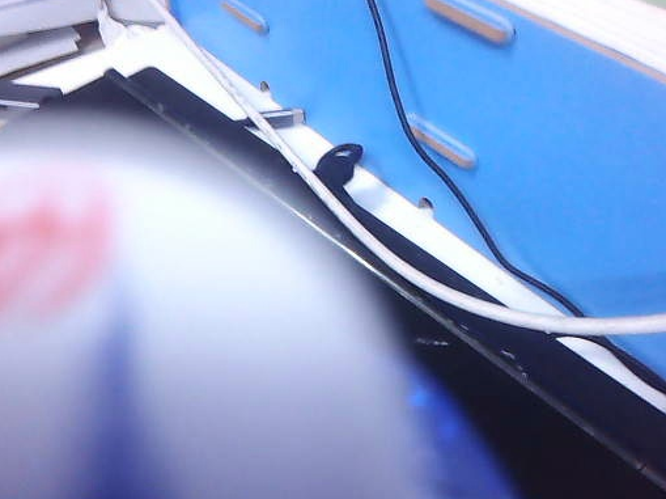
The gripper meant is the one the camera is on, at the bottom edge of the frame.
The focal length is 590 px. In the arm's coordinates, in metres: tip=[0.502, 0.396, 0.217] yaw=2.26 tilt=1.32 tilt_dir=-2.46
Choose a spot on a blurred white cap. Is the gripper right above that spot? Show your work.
Blurred white cap: pixel (155, 364)
Where the gripper would land: below the image
Error right in the image: about -0.051 m
Error up in the image: about 0.085 m
Image right, in the arm's axes = (cos(yaw), sin(yaw)) = (cos(2.26), sin(2.26)) = (-0.636, 0.772)
Image up, in the arm's axes = (-sin(yaw), cos(yaw)) = (-0.772, -0.636)
Move = error right * image right + error up * image up = -0.051 * (-0.636, 0.772) + 0.085 * (-0.772, -0.636) = (-0.033, -0.093) m
New position = tip + move = (0.502, 0.396) + (-0.033, -0.093) = (0.469, 0.303) m
Distance to move = sqrt((-0.033)^2 + (-0.093)^2) = 0.099 m
Lined up (within 0.02 m)? 0.099 >= 0.02, so no
